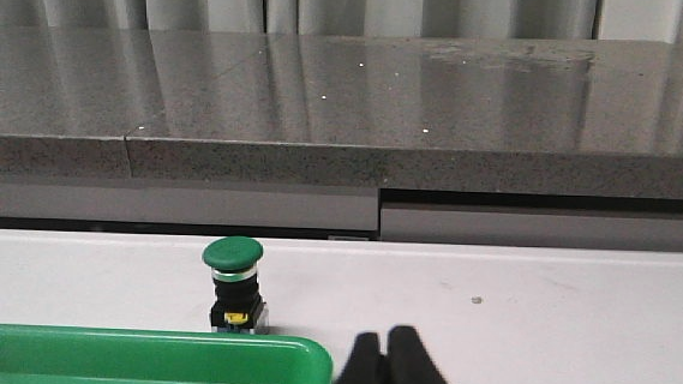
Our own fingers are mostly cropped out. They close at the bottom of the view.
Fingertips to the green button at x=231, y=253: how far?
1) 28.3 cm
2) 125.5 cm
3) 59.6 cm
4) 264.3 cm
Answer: 1
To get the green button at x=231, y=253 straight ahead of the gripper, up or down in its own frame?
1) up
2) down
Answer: 2
